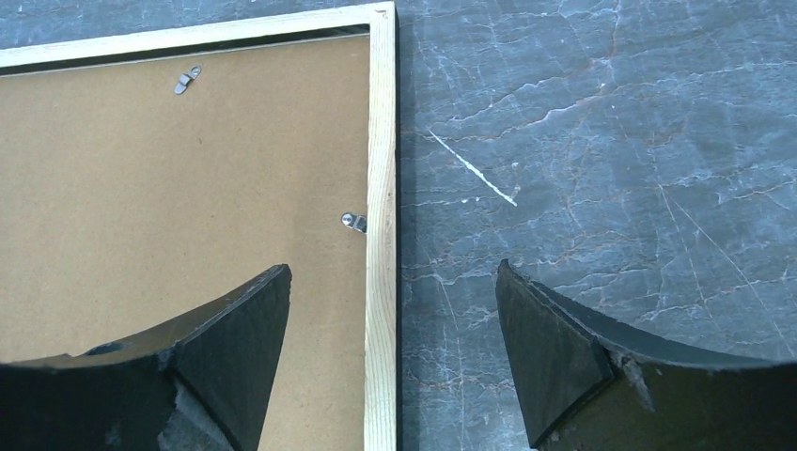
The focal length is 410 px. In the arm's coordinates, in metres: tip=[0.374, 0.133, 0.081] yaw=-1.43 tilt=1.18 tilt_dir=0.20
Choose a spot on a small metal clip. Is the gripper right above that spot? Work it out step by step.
Small metal clip: pixel (186, 77)
Going straight down, the gripper lands at: (413, 296)
Offset right in the image ≈ -0.149 m
Offset up in the image ≈ 0.146 m
Image right, in the arm's axes = (cos(yaw), sin(yaw)) = (cos(-1.43), sin(-1.43)) = (0.140, -0.990)
Image up, in the arm's axes = (-sin(yaw), cos(yaw)) = (0.990, 0.140)
Move = offset right × image right + offset up × image up = -0.149 × (0.140, -0.990) + 0.146 × (0.990, 0.140) = (0.124, 0.168) m
Target = tip + move = (0.374, 0.133) + (0.124, 0.168) = (0.498, 0.301) m
Length of the move = √(0.124² + 0.168²) = 0.209 m
Lined up (within 0.02 m)? 0.209 ≥ 0.02, so no
